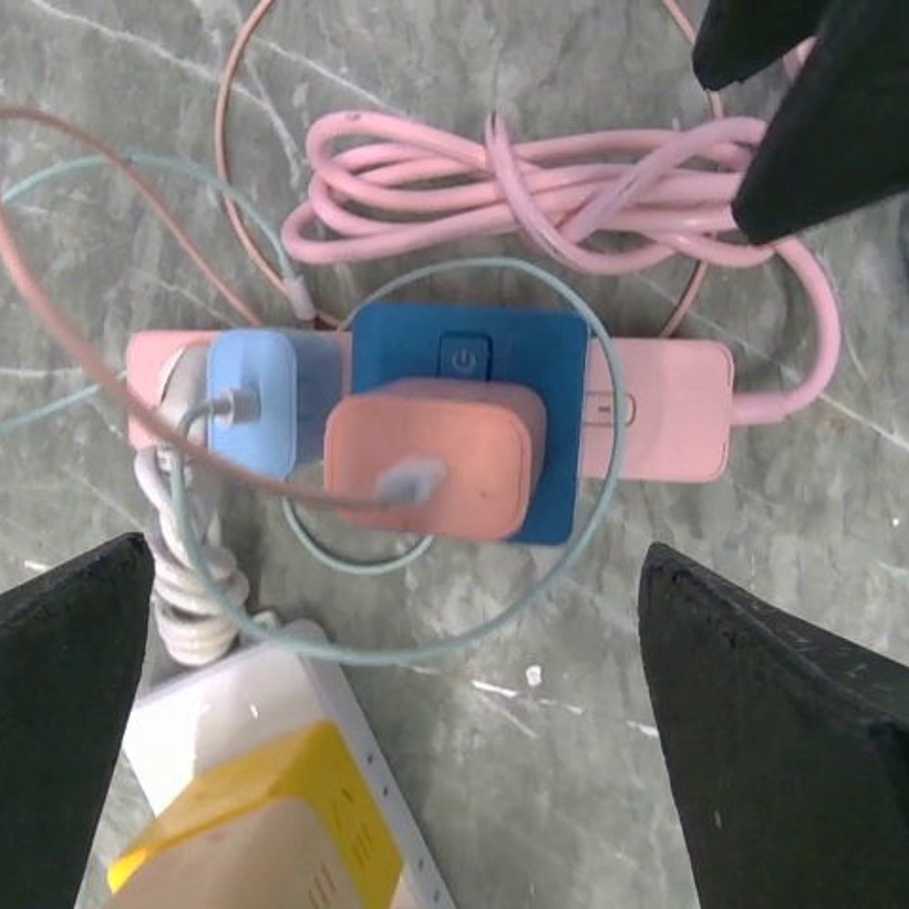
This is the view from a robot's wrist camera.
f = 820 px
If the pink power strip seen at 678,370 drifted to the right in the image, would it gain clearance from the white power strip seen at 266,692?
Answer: yes
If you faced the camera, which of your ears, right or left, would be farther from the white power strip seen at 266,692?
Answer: left
